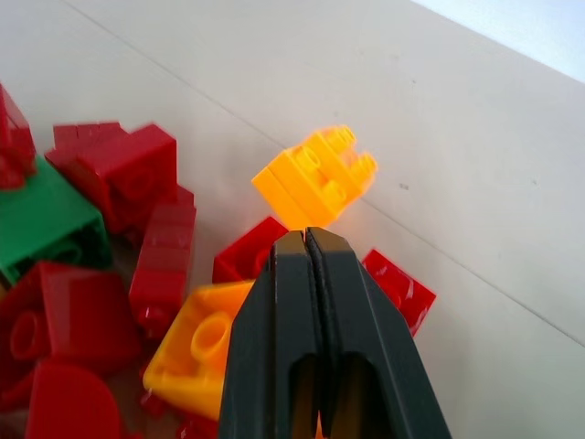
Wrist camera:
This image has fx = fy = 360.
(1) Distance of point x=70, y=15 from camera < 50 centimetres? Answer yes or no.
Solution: Yes.
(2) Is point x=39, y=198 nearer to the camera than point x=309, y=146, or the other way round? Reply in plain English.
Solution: Checking point x=309, y=146 against point x=39, y=198, the one with less depth is point x=39, y=198.
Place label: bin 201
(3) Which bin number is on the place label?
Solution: Bin 201
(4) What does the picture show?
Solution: A dark gripper is in front of red, yellow-orange and green toy bricks on a pale surface.
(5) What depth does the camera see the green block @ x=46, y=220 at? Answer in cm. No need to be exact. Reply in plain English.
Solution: The distance between the camera and the green block @ x=46, y=220 comes out to 12 centimetres.
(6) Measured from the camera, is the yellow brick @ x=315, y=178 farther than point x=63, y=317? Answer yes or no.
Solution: Yes.
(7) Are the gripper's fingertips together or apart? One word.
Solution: Together
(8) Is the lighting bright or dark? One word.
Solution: Bright
